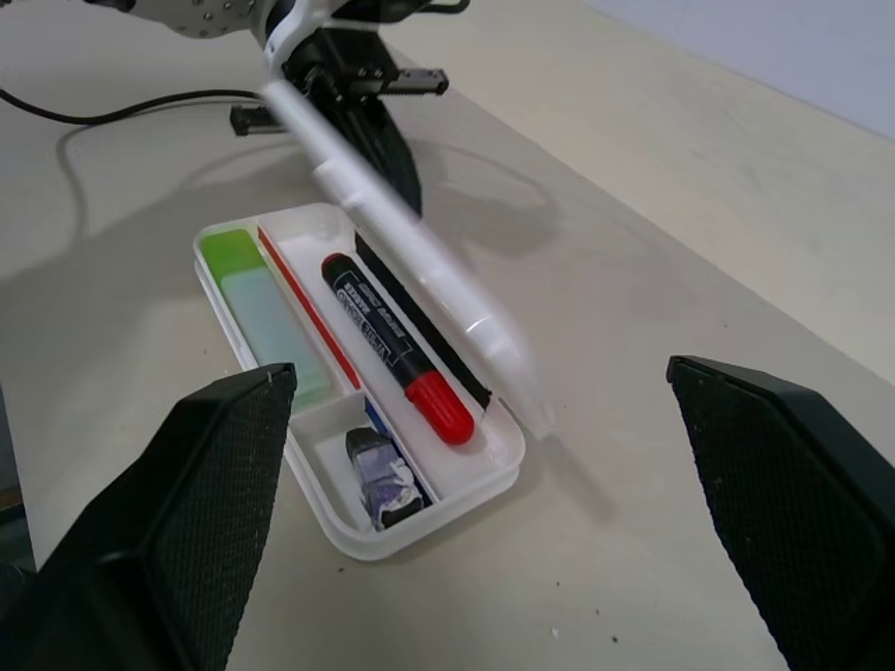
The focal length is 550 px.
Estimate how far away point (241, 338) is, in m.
0.266
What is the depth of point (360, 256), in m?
0.325
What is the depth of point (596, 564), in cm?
21.4
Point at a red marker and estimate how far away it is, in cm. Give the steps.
Location: (427, 390)
Opposite edges: (383, 360), (412, 338)
Apparent span = √((412 − 383)² + (360 − 338)²) = 36 px
True span ≈ 1.8 cm
Distance from the camera = focal length × true span ÷ apparent span = 550 × 1.8 ÷ 36 = 27.5 cm
